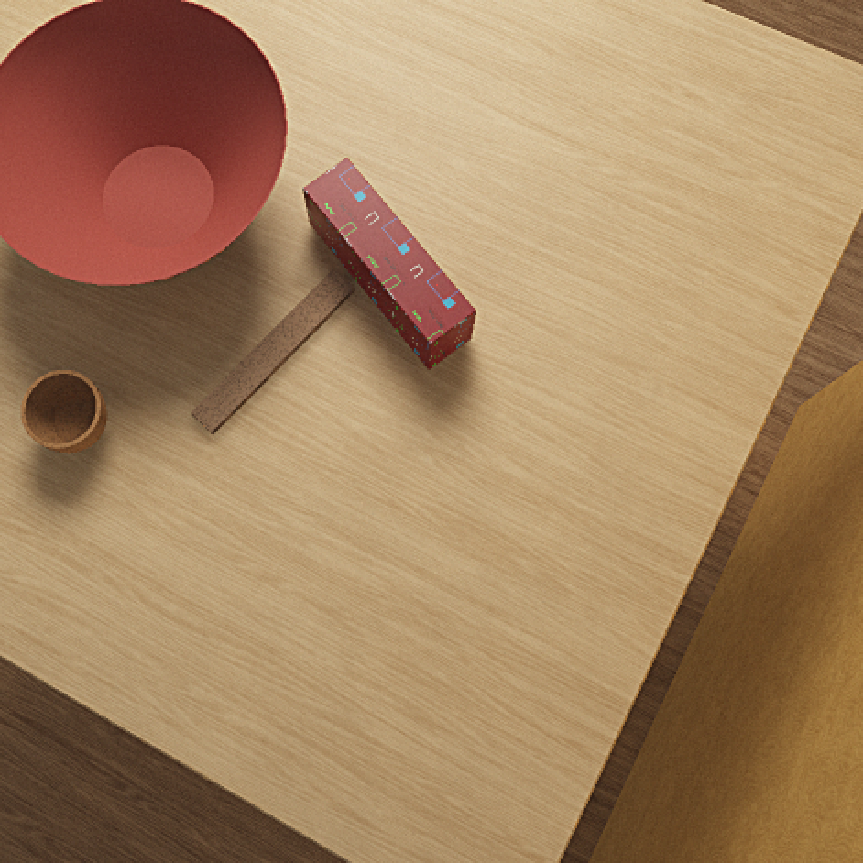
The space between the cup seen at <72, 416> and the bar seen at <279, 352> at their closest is 68 millimetres.
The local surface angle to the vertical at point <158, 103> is 41°.
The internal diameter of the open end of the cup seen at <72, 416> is 59 millimetres.
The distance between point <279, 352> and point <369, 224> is 131 millimetres.
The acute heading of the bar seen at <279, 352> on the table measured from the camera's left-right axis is 48°.
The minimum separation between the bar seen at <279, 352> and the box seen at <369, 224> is 7 millimetres.
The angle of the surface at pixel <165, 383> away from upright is 90°.
